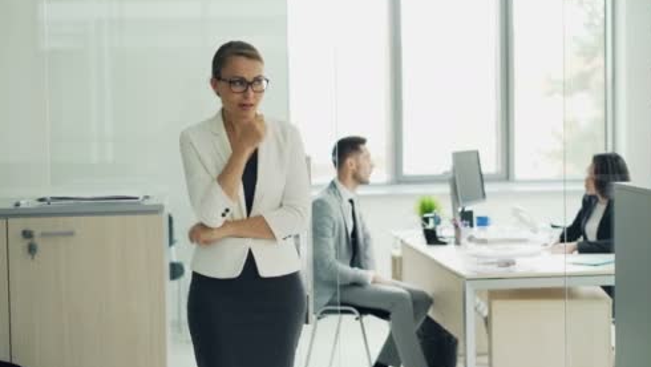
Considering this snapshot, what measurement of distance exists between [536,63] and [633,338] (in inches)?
141

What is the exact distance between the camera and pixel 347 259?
13.0 feet

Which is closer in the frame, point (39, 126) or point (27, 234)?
point (27, 234)

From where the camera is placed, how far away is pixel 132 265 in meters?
2.91

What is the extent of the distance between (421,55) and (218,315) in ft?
13.2

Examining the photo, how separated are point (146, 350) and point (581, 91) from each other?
184 cm

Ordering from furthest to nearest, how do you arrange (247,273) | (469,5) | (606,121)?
(469,5)
(606,121)
(247,273)

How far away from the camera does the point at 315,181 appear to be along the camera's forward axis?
12.7ft

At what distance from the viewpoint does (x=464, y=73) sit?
6537 millimetres

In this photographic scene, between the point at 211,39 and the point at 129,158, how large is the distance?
0.60 metres

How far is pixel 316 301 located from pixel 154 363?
104cm

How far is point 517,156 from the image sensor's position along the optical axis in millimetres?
6257

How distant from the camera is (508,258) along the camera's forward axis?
4.13 m

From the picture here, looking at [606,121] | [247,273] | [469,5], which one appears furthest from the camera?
[469,5]

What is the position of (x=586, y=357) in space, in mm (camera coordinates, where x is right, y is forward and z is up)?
(971, 3371, -645)

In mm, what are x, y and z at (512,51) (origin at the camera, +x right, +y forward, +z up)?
(1335, 6431, 946)

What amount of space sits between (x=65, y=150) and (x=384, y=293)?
1.56 metres

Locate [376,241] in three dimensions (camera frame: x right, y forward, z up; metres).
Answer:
(0.35, 6.17, -0.40)

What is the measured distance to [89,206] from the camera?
9.56 ft

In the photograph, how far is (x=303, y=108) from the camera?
12.5 feet

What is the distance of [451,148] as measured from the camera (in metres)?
6.49

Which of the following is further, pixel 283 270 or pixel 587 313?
pixel 587 313

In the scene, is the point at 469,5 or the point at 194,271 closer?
the point at 194,271
